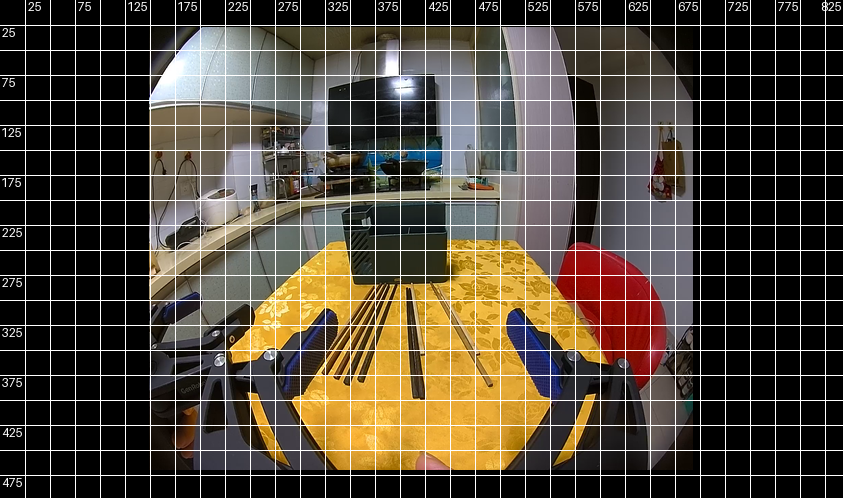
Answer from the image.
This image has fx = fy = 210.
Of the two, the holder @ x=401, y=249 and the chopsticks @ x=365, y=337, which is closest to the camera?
The chopsticks.
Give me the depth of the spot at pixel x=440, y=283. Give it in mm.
451 mm.
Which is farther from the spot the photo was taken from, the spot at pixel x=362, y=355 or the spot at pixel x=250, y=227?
The spot at pixel x=250, y=227.
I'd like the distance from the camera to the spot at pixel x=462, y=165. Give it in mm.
1526 mm.
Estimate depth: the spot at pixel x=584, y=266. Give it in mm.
637 mm.
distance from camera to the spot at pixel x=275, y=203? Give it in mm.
1200 mm.
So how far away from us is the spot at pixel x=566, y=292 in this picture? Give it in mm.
728 mm.
